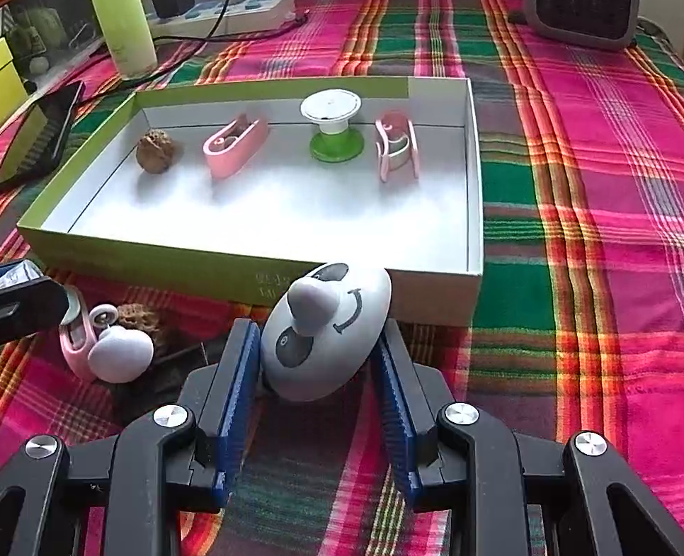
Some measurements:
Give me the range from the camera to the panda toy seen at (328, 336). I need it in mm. 106 millimeters.
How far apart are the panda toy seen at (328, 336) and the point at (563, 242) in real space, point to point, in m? 0.145 meters.
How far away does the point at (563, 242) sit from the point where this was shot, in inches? 7.6 inches.
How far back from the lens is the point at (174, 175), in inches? 10.3 inches.
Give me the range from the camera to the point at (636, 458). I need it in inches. 5.0 inches.
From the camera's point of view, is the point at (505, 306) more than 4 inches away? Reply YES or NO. YES.
